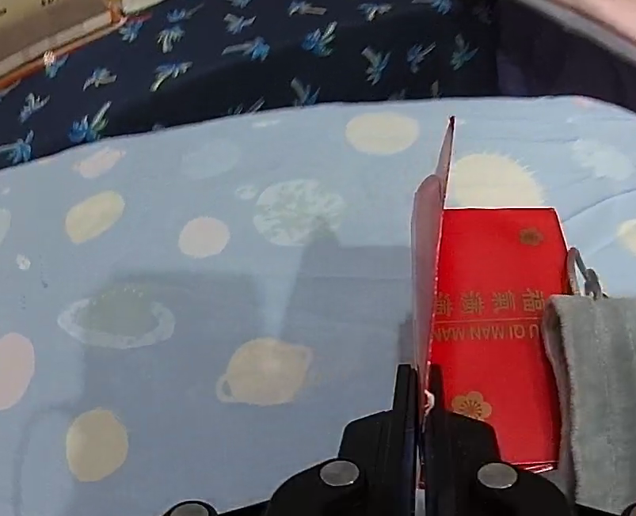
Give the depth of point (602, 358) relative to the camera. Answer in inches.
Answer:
4.4 in
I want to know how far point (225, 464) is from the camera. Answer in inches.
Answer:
7.4 in
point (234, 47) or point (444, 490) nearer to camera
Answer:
Point (444, 490)
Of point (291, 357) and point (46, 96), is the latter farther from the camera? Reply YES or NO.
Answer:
YES
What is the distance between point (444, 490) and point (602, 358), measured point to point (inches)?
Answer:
2.6 in
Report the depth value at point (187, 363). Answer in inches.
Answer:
8.7 in
